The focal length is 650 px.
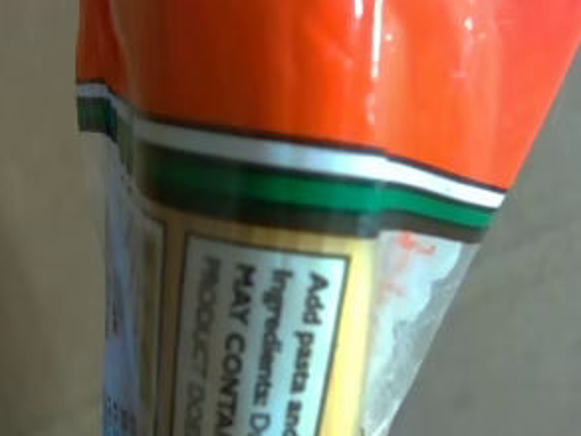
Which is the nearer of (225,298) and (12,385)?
(225,298)

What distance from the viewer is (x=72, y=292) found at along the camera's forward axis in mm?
284

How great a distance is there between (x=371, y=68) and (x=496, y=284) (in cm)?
22.5

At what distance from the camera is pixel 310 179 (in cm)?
4.9

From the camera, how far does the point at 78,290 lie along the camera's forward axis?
11.19 inches

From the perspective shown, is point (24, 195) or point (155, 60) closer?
point (155, 60)

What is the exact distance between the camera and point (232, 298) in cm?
5.0

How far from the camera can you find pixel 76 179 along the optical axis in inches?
11.22

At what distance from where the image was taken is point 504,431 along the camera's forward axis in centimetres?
25.8

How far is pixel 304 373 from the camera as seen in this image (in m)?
0.051

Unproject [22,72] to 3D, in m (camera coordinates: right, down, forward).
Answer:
(-0.122, -0.066, 0.289)

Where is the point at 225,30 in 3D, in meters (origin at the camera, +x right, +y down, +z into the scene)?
(-0.005, -0.014, 0.047)

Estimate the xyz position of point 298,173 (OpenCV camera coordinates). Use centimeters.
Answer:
(0.1, -0.3, 4.9)

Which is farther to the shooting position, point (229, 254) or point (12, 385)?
point (12, 385)

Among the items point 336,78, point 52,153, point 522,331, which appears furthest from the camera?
point 52,153

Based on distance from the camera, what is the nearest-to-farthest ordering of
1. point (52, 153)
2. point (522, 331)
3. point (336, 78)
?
1. point (336, 78)
2. point (522, 331)
3. point (52, 153)

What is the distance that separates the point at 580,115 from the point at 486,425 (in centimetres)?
12.5

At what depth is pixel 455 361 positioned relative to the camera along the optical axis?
261 millimetres

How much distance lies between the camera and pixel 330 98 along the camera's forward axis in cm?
4.8

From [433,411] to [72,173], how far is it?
186mm

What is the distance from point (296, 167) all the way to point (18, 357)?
0.914 ft
